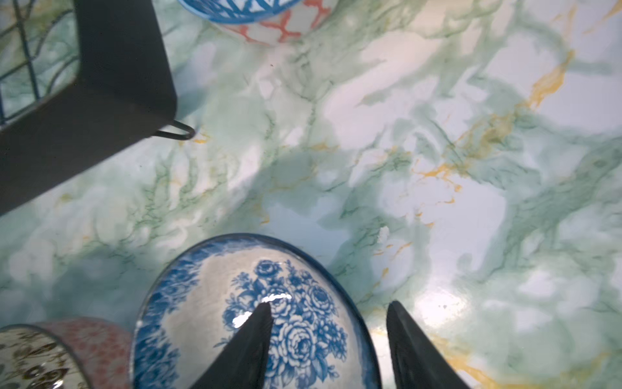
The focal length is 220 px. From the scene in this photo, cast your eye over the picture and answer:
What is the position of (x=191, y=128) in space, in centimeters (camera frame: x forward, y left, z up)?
(17.0, 10.3, 4.6)

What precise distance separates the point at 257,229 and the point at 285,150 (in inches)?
2.26

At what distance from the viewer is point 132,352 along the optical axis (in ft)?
0.35

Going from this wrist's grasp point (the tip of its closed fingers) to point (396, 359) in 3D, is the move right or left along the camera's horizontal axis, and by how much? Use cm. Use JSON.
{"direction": "right", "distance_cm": 2.3}

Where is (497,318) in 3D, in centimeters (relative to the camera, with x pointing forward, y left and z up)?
(12.7, -10.2, -7.0)

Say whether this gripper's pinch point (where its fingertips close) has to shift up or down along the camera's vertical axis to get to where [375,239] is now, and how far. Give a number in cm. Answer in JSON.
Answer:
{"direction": "up", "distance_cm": 2.1}

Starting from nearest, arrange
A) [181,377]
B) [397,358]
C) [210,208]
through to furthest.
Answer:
1. [397,358]
2. [181,377]
3. [210,208]

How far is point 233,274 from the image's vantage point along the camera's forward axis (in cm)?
13.3

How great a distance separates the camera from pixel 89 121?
0.13 meters

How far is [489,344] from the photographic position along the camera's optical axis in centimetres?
12.7

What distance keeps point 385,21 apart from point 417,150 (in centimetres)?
8.9

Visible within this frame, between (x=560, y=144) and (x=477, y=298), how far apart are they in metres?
0.10

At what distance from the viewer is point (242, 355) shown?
0.229 feet

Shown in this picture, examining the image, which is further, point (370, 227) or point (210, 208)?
point (210, 208)

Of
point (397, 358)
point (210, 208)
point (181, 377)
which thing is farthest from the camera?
point (210, 208)

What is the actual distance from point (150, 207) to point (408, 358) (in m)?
0.20

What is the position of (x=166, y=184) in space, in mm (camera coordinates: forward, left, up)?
(174, 126, 5)

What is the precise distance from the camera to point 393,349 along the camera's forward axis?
72 millimetres

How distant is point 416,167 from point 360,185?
0.04m

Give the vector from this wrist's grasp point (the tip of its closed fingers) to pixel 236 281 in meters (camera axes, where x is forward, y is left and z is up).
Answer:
(0.040, 0.054, -0.002)

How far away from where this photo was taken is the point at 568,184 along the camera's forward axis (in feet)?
0.41

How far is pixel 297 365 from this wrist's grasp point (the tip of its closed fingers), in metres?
0.07

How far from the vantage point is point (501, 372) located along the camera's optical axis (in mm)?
125

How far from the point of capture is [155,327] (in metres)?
0.11

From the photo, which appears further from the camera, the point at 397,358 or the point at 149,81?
the point at 149,81

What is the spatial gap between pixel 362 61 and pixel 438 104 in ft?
0.19
